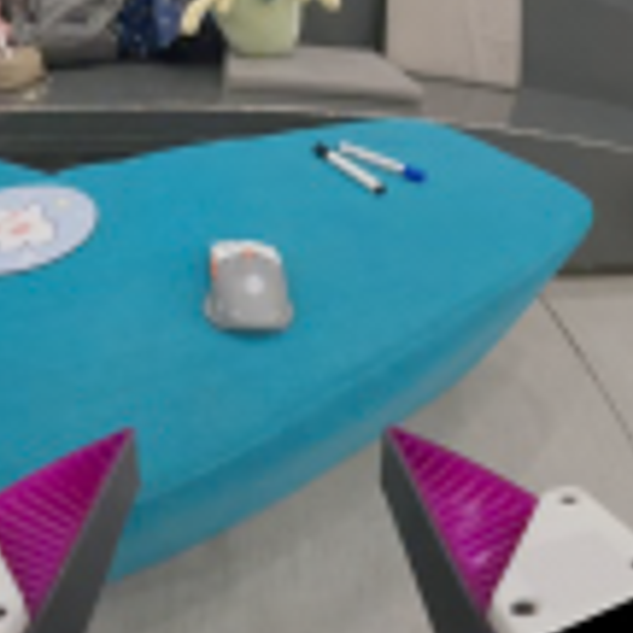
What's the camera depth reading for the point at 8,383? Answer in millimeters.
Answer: 319 millimetres
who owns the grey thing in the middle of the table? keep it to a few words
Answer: can't tell from the photo
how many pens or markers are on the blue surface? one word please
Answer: two
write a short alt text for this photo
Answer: gripper facing a blue table with small items on it
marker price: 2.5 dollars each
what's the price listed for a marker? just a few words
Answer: 2.5 dollars each
